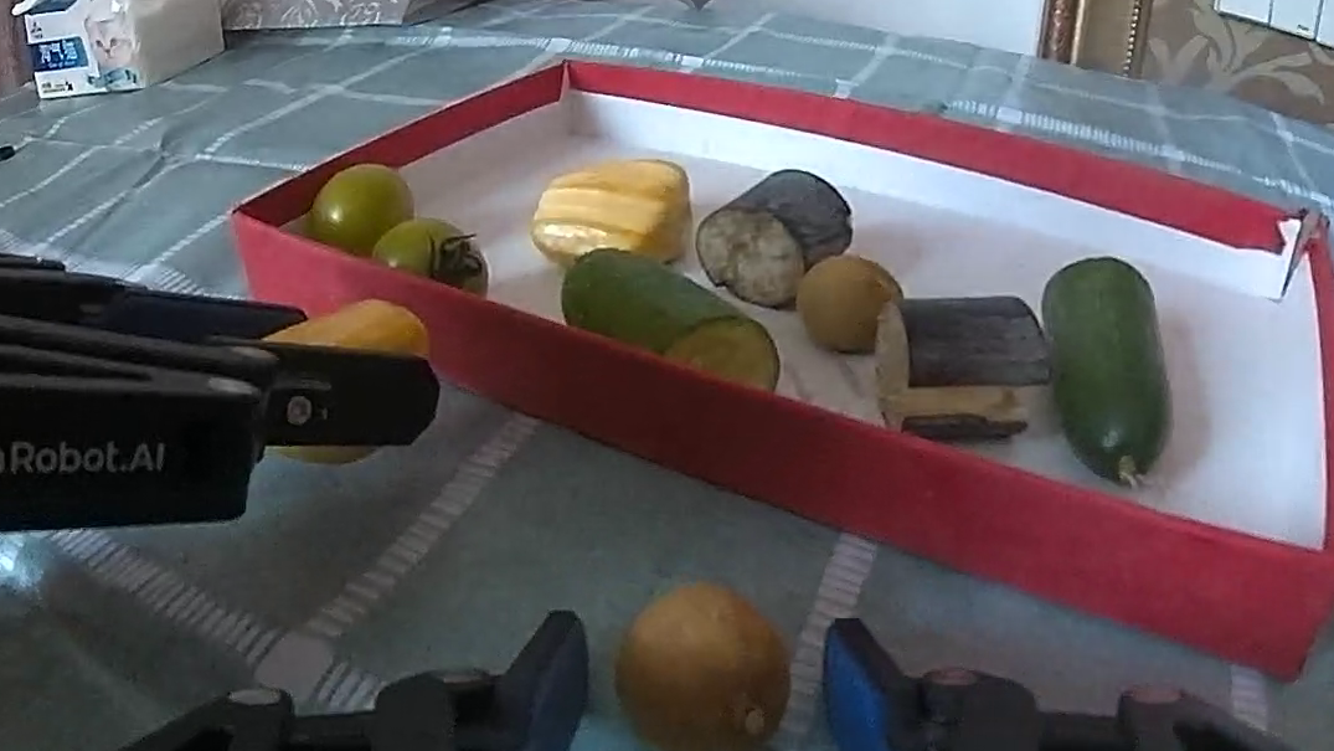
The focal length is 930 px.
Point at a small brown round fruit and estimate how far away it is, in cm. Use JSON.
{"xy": [705, 689], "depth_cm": 12.5}
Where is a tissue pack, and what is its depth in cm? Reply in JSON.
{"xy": [117, 25], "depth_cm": 48.6}
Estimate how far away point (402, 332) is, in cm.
18.9
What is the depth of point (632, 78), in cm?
37.8
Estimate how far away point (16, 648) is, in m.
0.157
